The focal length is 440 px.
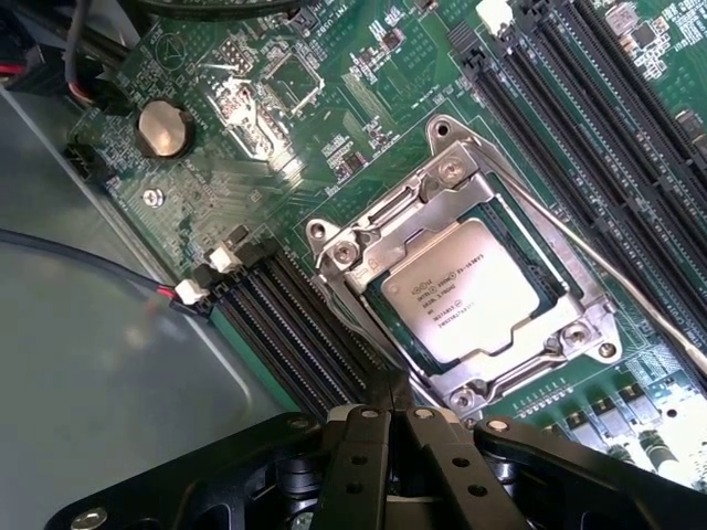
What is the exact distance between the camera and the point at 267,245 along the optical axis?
161 mm

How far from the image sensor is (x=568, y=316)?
143 millimetres

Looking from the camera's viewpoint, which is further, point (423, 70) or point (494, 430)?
point (423, 70)

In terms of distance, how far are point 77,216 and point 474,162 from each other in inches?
5.77

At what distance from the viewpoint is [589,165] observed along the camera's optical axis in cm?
13.6

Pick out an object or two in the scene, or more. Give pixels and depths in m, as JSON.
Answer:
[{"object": "cpu", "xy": [472, 288], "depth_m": 0.148}, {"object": "motherboard", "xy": [331, 133], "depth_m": 0.154}]

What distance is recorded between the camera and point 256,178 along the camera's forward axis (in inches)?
6.47

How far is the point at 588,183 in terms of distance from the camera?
13.7cm

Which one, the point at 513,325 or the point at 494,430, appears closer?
the point at 494,430

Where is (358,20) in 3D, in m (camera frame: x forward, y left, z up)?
(0.143, -0.002, 0.083)

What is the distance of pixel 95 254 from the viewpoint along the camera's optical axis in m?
0.161

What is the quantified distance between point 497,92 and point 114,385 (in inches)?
5.96

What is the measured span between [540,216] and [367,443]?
3.65 inches

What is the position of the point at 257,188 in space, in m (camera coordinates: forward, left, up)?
(0.165, 0.036, 0.031)

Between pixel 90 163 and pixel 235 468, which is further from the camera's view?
pixel 90 163

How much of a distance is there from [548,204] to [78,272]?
0.528 feet

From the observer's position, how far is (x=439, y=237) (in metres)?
0.147

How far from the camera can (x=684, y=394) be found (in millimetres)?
148
